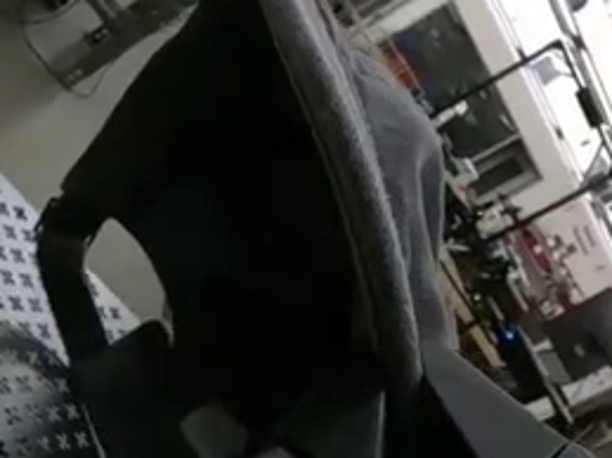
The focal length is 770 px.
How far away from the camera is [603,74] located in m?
4.668

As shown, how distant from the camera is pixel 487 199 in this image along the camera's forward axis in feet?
15.893

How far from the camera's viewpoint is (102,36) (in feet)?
10.373

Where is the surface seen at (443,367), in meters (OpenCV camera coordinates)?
(0.017, 0.017, 0.092)

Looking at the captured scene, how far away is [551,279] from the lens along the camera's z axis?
4680 millimetres

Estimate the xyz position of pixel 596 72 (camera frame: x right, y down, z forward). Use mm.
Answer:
(1772, -954, 4659)

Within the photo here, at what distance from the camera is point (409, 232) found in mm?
110

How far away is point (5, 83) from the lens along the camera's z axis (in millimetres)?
2646

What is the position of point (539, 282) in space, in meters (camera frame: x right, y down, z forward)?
(1.442, 0.331, 4.692)

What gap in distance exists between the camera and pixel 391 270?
92 millimetres

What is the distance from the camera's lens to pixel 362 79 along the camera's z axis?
0.112 m

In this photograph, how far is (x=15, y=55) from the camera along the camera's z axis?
2.824 m
